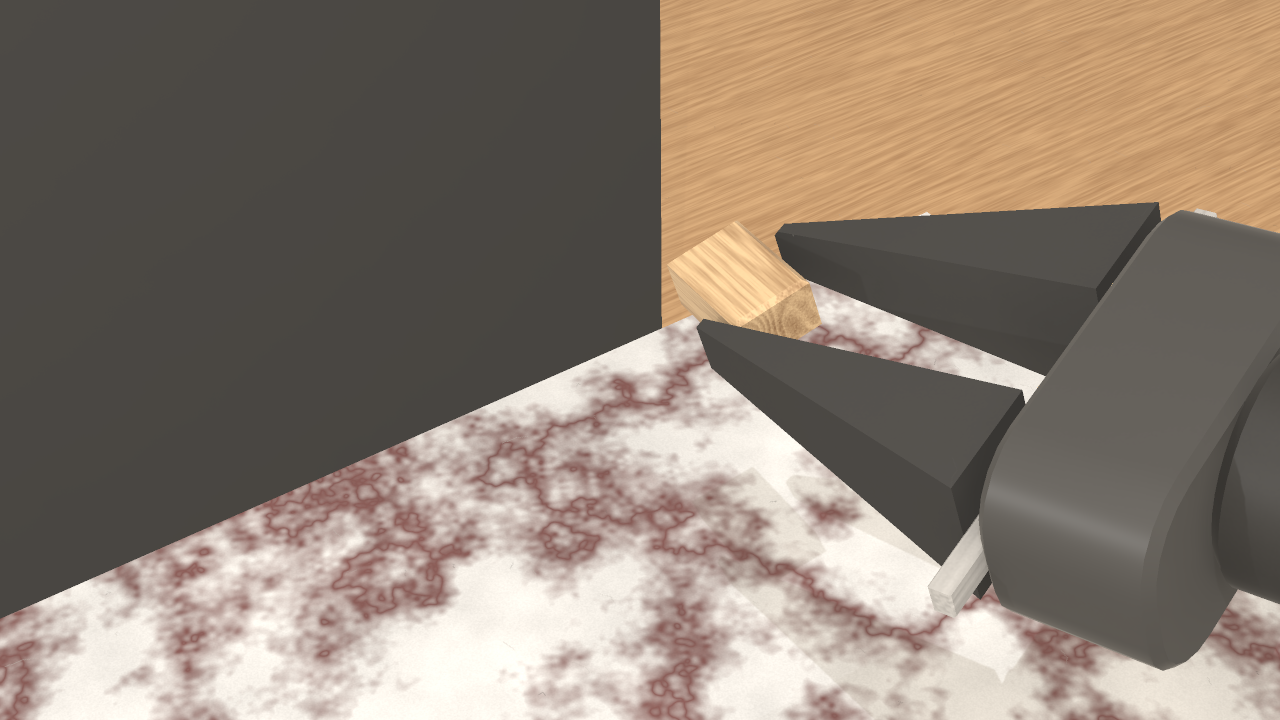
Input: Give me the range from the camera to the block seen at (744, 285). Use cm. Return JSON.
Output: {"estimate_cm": 51.2}
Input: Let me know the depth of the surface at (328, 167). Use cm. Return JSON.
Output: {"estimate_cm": 102.7}
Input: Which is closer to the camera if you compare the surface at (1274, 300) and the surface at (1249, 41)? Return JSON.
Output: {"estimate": "surface at (1274, 300)"}
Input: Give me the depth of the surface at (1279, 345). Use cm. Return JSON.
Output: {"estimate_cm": 42.7}
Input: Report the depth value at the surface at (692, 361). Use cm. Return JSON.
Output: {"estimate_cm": 85.7}
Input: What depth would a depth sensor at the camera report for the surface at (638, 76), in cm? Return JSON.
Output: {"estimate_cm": 111.7}
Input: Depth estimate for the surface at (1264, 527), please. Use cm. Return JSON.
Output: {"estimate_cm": 41.2}
